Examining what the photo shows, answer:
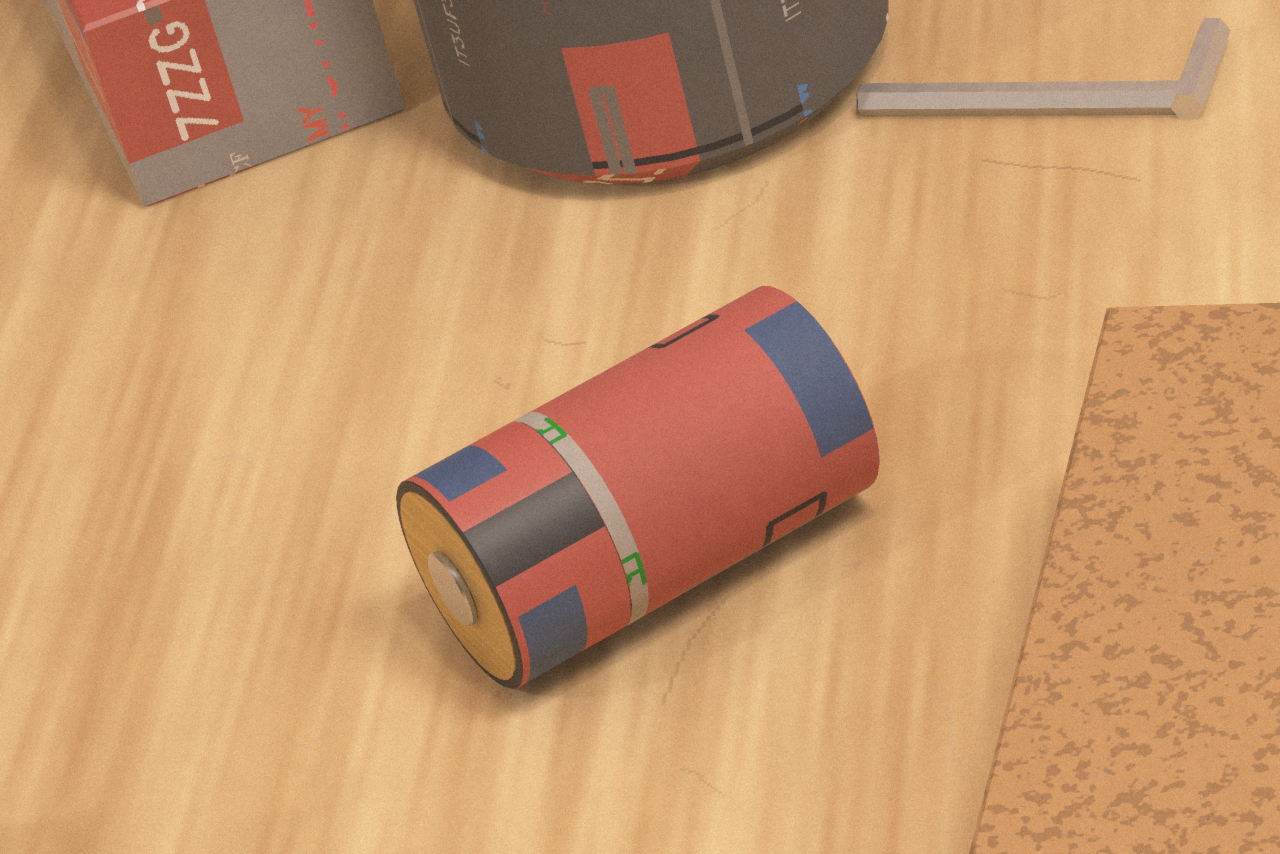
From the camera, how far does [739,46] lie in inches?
25.77

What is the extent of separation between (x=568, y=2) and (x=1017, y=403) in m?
0.101

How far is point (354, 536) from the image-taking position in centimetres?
61.4

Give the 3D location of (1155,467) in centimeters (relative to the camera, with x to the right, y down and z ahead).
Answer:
(6.6, 0.5, 52.7)

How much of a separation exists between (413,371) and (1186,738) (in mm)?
194

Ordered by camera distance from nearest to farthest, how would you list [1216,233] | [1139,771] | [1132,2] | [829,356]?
[1139,771] → [829,356] → [1216,233] → [1132,2]

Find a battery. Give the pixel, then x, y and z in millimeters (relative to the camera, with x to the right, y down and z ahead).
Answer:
[638,484], at (0, 8, 564)

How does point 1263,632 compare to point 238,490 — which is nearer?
point 1263,632

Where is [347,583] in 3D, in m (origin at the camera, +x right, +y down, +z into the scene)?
(-0.043, 0.023, 0.605)

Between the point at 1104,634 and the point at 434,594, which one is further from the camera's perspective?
the point at 434,594

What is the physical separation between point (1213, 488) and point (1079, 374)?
8.8 cm

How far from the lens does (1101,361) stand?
548 millimetres

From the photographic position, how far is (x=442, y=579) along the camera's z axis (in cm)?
57.2

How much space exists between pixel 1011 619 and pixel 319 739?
0.099 metres

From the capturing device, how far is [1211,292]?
61.7 cm

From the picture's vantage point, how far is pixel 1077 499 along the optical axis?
1.724ft

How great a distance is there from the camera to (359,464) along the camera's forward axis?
2.062 ft

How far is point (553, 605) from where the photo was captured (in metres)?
0.561
